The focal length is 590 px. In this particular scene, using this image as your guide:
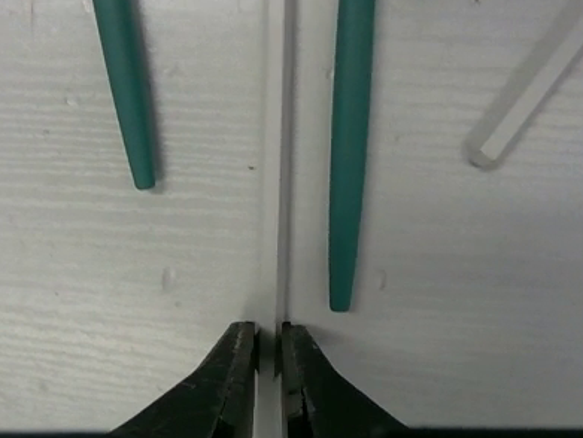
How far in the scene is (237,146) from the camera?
14.0cm

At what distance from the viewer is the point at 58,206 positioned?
0.144 m

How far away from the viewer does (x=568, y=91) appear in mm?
136

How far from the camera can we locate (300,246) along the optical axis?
14.4 centimetres

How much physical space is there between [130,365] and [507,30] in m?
0.122

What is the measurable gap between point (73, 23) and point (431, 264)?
0.102 meters

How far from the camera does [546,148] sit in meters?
0.138

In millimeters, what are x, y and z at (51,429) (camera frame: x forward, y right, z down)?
(155, -66, 58)

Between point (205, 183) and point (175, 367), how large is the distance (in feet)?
0.160

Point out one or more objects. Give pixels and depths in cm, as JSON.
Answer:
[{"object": "white utensil", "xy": [279, 198], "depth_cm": 14.2}]

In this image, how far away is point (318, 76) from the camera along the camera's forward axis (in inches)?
5.40

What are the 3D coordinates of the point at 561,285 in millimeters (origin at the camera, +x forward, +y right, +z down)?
(143, 65, 16)

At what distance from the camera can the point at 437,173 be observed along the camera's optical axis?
0.140 metres

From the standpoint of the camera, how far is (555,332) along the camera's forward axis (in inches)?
5.72

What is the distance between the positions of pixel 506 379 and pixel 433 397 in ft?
0.061
